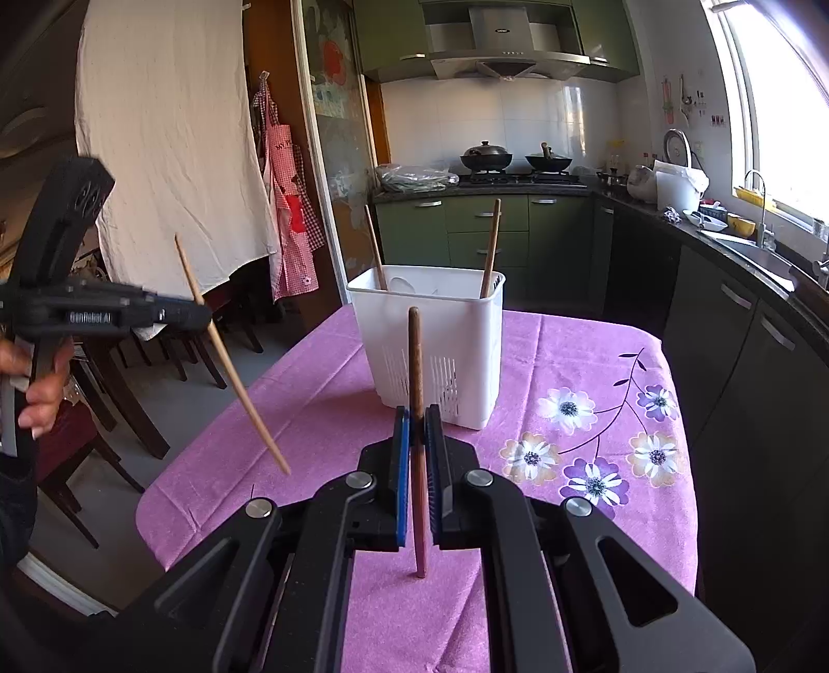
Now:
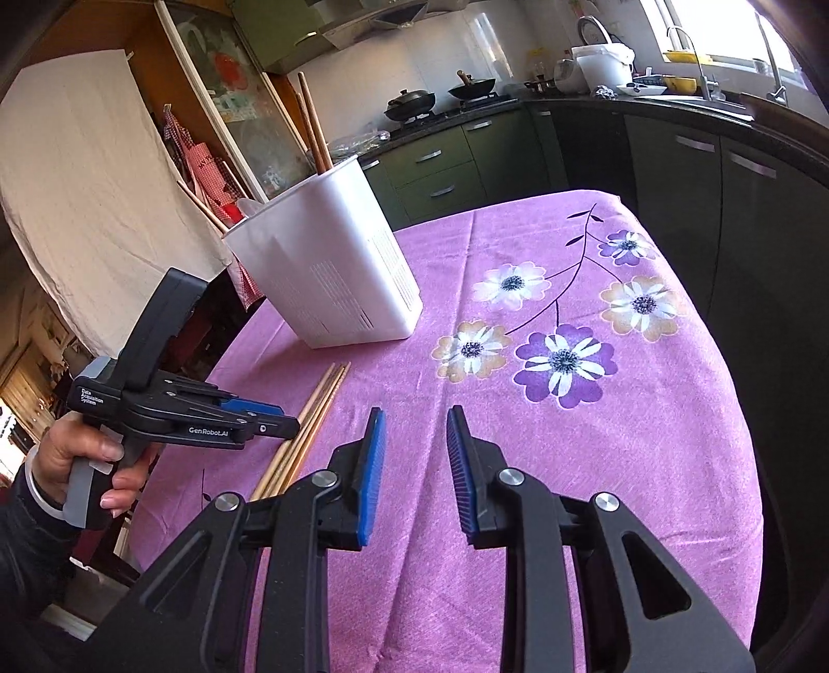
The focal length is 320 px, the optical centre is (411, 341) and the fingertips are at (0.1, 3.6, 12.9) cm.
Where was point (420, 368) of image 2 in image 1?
[489, 462]
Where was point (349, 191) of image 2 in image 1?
[494, 315]
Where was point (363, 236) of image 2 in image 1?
[490, 353]
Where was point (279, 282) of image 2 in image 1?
[390, 350]
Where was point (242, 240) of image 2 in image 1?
[374, 305]
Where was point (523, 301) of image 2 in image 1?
[575, 428]
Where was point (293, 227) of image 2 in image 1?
[437, 323]
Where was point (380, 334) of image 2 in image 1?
[459, 421]
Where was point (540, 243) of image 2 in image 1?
[594, 375]
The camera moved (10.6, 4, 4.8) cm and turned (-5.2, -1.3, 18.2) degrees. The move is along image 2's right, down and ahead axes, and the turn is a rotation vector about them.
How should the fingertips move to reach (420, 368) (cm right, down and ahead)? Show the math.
Same point in image 1: (489, 462)
Lens distortion: too large to triangulate
Depth ≈ 25.1 cm
Right of the camera = (x − centre x) × depth ÷ focal length = (420 − 411) × 25.1 ÷ 320 = 0.7 cm
Down from the camera = (y − centre y) × depth ÷ focal length = (368 − 341) × 25.1 ÷ 320 = 2.1 cm
Offset = (right, down, depth) − fingertips = (0.7, 2.1, 25.1) − (0.1, 3.6, 12.9) = (0.6, -1.5, 12.2) cm
If I closed now, would that point be between the fingertips? no
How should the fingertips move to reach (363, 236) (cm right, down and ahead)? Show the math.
Same point in image 1: (490, 353)
Lens distortion: small
Without the rotation = (490, 353) rotated by (5.2, 1.3, -18.2) degrees = (493, 298)
Shift in x = 493 − 363 = 130 px
Pixels from centre = 493 − 411 = 82 px
Depth = (focal length × move right − pixels from centre × move ahead) ÷ shift = (320 × 10.6 − 82 × 4.8) ÷ 130 = (3392 − 393.6) ÷ 130 = 2998.4 ÷ 130 = 23.1 cm
Right of the camera ≈ -3.6 cm
Down from the camera ≈ -7.9 cm
Offset = (right, down, depth) − fingertips = (-3.6, -7.9, 23.1) − (0.1, 3.6, 12.9) = (-3.7, -11.5, 10.2) cm
If I closed now, would that point be between the fingertips? no
